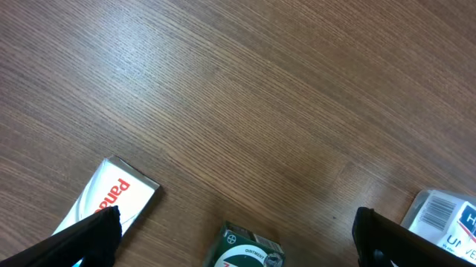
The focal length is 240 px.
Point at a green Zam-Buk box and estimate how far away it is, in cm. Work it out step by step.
Position in the image: (242, 249)
Edges: (213, 244), (278, 244)
Apparent size = 278 - 213 = 65 px
Physical size ≈ 6.3 cm
Depth = focal length · physical size / apparent size = 240 · 6.3 / 65 = 23.3 cm
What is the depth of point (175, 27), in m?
0.227
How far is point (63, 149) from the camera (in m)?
0.217
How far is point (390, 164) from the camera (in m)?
0.257
